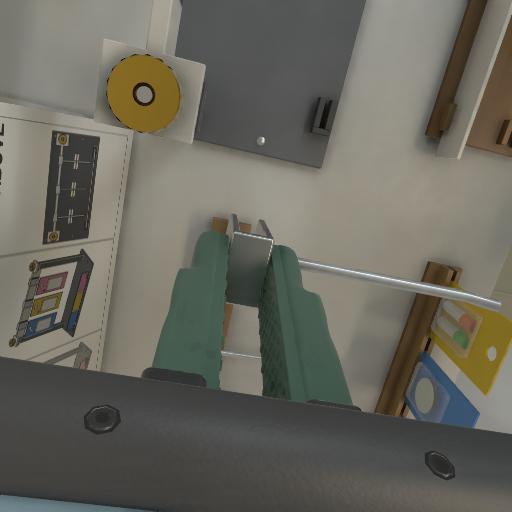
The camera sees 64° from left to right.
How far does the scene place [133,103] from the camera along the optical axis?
0.159 metres

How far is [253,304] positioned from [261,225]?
0.032m

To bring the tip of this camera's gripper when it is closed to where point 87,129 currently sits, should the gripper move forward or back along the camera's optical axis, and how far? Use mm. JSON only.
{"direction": "forward", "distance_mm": 183}

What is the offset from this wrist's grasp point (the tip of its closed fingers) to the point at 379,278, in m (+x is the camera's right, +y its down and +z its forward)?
(0.055, 0.007, 0.014)

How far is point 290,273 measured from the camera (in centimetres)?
13.1

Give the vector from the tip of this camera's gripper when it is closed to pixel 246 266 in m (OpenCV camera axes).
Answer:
(0.001, 0.001, -0.014)

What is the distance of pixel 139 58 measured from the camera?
0.154 metres

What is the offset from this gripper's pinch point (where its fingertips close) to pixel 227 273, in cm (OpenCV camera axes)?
(-0.5, 0.4, -1.4)

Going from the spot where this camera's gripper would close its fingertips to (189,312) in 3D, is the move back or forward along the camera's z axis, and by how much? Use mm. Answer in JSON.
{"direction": "back", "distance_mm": 52}

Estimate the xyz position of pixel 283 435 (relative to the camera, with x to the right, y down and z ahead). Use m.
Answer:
(0.004, 0.027, 0.060)

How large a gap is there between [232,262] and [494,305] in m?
0.113

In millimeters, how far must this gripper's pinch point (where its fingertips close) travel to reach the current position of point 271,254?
15

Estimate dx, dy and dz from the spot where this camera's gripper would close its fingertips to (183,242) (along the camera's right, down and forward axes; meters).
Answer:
(-0.070, -0.016, 0.270)

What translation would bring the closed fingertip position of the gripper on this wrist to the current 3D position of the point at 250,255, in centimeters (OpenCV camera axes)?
(0.3, -0.2, -1.5)

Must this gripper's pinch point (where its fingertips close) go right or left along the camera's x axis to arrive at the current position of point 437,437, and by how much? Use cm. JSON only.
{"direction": "right", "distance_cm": 3.5}

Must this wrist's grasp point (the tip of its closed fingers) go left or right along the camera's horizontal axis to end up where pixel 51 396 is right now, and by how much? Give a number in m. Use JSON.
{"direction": "left", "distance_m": 0.024}

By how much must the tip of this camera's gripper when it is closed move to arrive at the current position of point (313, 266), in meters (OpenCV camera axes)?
(0.028, 0.002, 0.010)

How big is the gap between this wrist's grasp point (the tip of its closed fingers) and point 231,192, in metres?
0.268

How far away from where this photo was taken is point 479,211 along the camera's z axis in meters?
0.439
